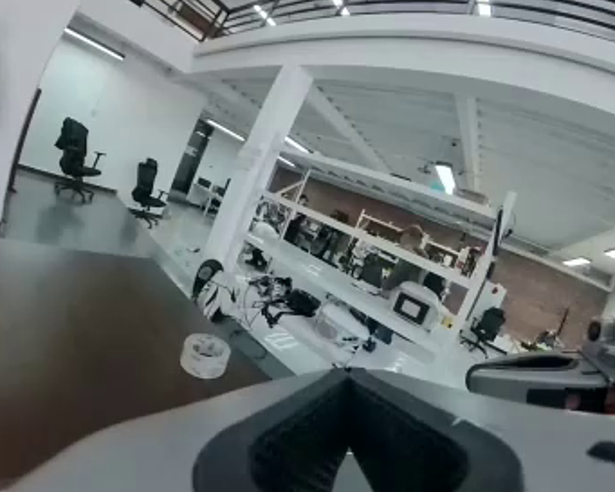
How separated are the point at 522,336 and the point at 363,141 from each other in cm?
547.4

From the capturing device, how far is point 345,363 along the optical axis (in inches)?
68.44

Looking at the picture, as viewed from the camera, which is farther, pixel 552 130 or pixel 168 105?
pixel 168 105

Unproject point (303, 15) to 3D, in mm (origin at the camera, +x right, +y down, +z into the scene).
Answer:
(-128, -2949, 2870)

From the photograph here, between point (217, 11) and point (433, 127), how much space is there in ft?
13.870

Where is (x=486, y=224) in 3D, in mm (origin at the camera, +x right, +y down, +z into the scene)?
(1288, -155, 1721)

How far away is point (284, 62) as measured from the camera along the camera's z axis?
2.430 metres

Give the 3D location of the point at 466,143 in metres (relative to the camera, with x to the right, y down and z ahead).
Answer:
(1.658, -1.098, 2.476)

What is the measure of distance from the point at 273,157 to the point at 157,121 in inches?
151.01

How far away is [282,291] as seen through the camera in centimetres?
244.3

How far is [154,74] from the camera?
14.318 feet

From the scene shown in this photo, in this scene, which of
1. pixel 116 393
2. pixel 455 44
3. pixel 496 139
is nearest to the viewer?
pixel 116 393

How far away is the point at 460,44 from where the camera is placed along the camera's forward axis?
4.689ft

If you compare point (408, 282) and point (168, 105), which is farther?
point (168, 105)

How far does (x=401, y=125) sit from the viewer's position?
3.250m

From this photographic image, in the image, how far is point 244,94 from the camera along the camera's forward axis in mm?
4792

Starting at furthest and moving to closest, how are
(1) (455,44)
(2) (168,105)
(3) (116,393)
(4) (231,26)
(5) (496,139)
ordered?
1. (2) (168,105)
2. (4) (231,26)
3. (5) (496,139)
4. (1) (455,44)
5. (3) (116,393)

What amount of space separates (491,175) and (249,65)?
11.370 feet

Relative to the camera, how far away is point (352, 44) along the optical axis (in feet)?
6.425

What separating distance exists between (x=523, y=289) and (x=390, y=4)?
585.2cm

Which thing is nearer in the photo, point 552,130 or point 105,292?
point 105,292

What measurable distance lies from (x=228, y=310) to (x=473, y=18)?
9.857 ft

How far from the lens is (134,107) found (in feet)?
14.385
